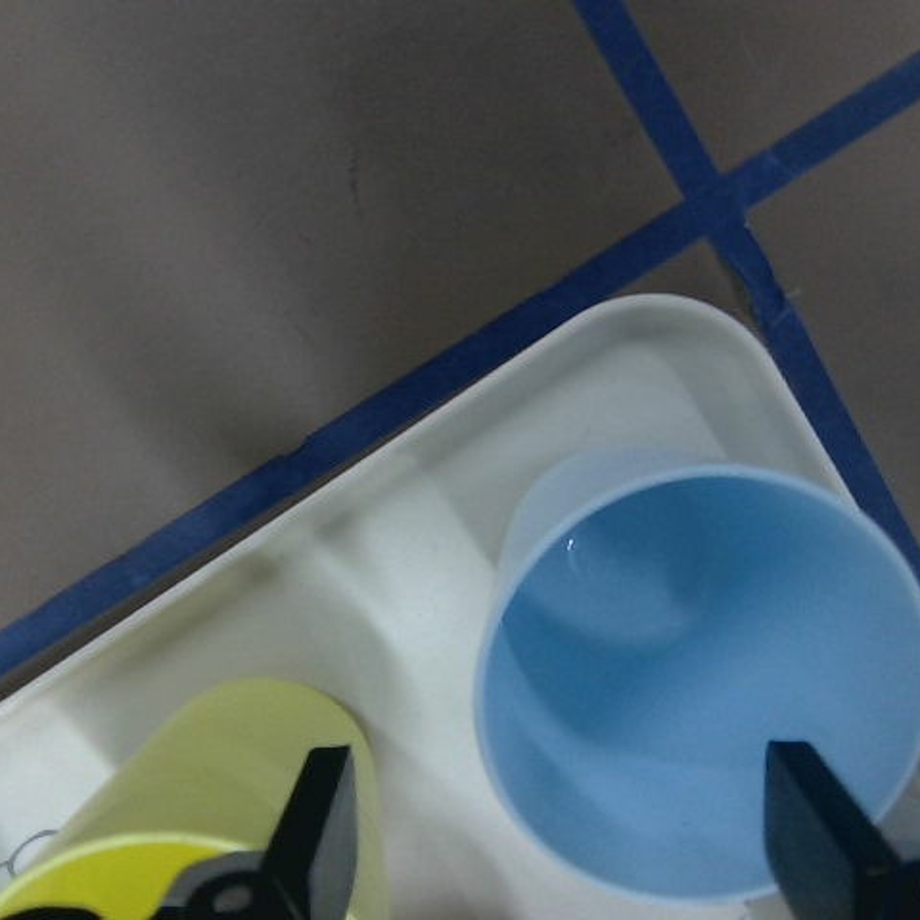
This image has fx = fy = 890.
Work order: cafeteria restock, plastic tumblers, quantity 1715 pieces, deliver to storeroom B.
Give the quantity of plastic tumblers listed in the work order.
1715 pieces
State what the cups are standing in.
A white tray
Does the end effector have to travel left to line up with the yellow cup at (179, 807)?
Yes
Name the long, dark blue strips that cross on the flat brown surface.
Strips of tape
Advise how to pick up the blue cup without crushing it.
Pinch its wall gently at the rim, with one finger inside and one outside.
